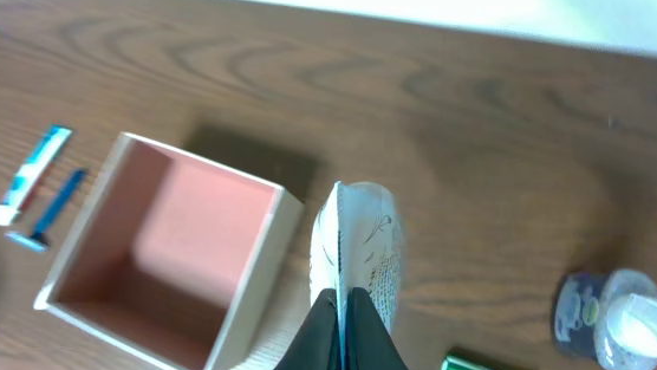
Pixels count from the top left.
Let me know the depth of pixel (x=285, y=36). 0.521 m
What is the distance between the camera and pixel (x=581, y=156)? 0.416 m
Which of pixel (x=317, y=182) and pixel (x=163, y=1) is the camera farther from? pixel (x=163, y=1)
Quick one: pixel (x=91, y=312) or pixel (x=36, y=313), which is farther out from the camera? pixel (x=36, y=313)
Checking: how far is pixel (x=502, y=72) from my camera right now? 0.456 m
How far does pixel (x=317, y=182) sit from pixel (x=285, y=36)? 0.214 m
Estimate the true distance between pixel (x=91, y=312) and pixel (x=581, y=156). 0.554 m
